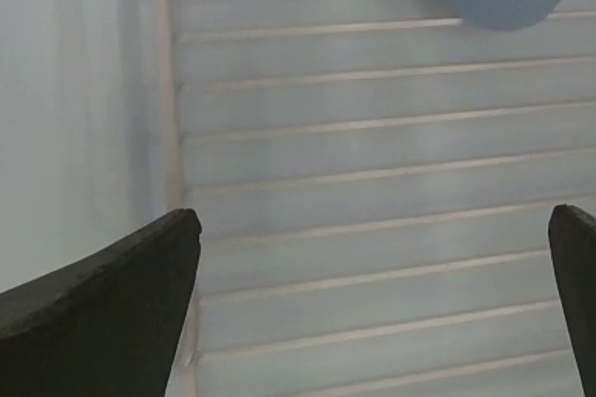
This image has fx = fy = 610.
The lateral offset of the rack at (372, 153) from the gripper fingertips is 0.2 cm to the left.
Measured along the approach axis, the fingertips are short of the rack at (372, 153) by 12.5 cm.
